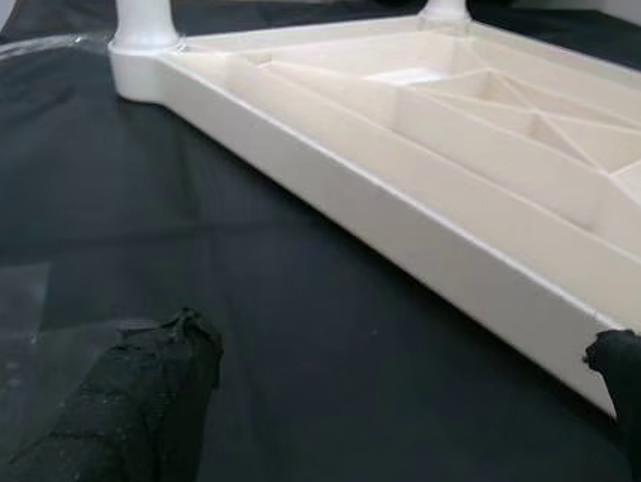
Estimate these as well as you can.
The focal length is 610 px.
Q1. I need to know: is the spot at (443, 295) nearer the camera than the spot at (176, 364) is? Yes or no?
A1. no

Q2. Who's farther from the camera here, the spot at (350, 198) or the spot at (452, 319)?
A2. That's the spot at (350, 198).

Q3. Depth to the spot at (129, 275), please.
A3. That's 291 mm.

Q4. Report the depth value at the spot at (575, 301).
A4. Estimated at 217 mm.

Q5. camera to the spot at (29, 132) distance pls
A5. Roughly 418 mm.

